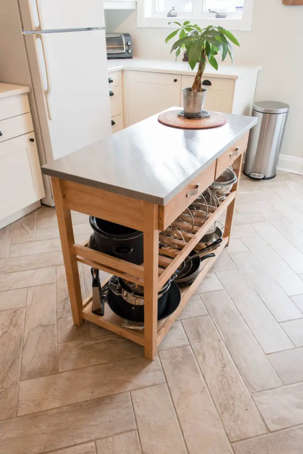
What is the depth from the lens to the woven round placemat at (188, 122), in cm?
182.2
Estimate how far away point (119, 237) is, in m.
1.45
